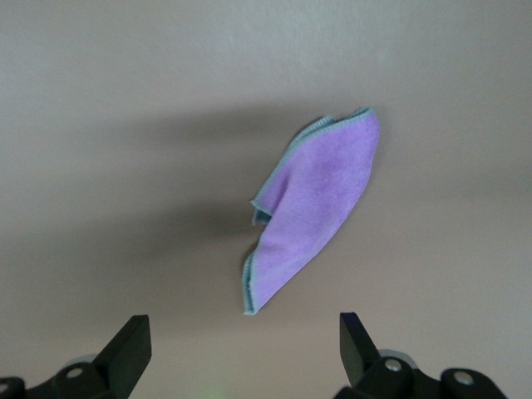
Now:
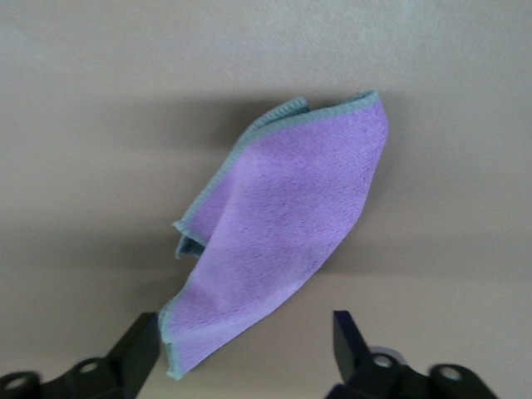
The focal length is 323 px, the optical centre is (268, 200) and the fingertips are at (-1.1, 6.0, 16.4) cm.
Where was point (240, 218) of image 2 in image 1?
[300, 189]
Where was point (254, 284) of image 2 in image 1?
[310, 230]
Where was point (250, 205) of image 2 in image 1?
[305, 181]
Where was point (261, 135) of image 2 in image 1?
[308, 139]
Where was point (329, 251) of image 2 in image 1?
[351, 207]
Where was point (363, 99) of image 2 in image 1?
[365, 113]
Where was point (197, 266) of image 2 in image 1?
[267, 228]
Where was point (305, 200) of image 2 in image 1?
[336, 175]
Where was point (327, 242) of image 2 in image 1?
[350, 200]
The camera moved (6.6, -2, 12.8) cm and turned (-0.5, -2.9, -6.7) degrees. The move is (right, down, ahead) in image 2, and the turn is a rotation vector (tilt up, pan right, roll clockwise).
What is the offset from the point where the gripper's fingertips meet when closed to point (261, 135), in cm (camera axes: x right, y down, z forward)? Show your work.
In image 1: (308, 139)
Lens distortion: small
Without the rotation = (308, 139) rotated by (0.5, 2.9, 6.7) degrees = (332, 142)
Disparity in x = 332 - 261 = 71 px
Pixels from centre = 332 - 268 = 64 px
Depth = (focal length * move right - pixels from centre * move ahead) / disparity = (323 * 6.6 - 64 * 12.8) / 71 = (2131.8 - 819.2) / 71 = 1312.6 / 71 = 18.5 cm
Right of the camera = (x - centre x) * depth / focal length = (261 - 268) * 18.5 / 323 = -0.4 cm
Down from the camera = (y - centre y) * depth / focal length = (135 - 200) * 18.5 / 323 = -3.7 cm
Offset = (right, down, depth) - fingertips = (-0.4, -3.7, 18.5) - (-1.1, 6.0, 16.4) = (0.7, -9.7, 2.1) cm
Between the fingers? no
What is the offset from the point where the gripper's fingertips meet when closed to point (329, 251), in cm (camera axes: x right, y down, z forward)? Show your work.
In image 1: (351, 207)
Lens distortion: small
Without the rotation = (351, 207) rotated by (0.5, 2.9, 6.7) degrees = (367, 215)
Disparity in x = 367 - 329 = 38 px
Pixels from centre = 367 - 268 = 99 px
Depth = (focal length * move right - pixels from centre * move ahead) / disparity = (323 * 6.6 - 99 * 12.8) / 38 = (2131.8 - 1267.2) / 38 = 864.6 / 38 = 22.8 cm
Right of the camera = (x - centre x) * depth / focal length = (329 - 268) * 22.8 / 323 = 4.3 cm
Down from the camera = (y - centre y) * depth / focal length = (251 - 200) * 22.8 / 323 = 3.6 cm
Offset = (right, down, depth) - fingertips = (4.3, 3.6, 22.8) - (-1.1, 6.0, 16.4) = (5.4, -2.4, 6.4) cm
Between the fingers? no
